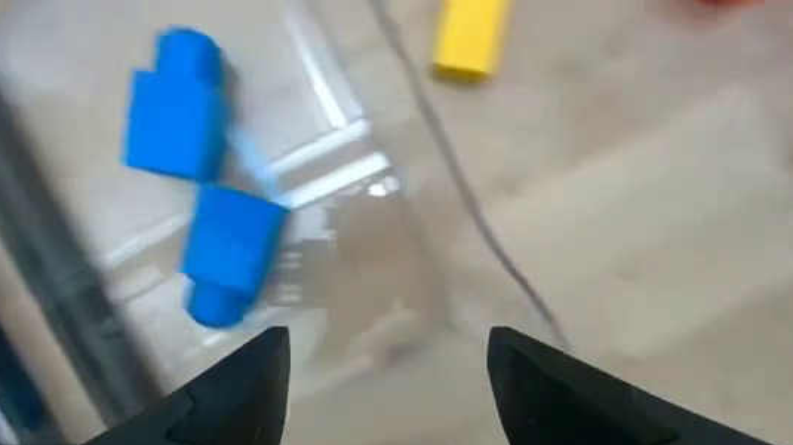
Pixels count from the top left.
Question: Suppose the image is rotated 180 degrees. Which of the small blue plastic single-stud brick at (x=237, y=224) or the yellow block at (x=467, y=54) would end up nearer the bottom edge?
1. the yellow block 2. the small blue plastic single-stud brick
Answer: 1

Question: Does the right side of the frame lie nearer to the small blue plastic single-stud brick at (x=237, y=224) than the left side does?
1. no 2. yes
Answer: 1

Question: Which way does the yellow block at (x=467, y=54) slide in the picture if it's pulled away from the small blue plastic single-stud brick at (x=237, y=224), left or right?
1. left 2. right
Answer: 2

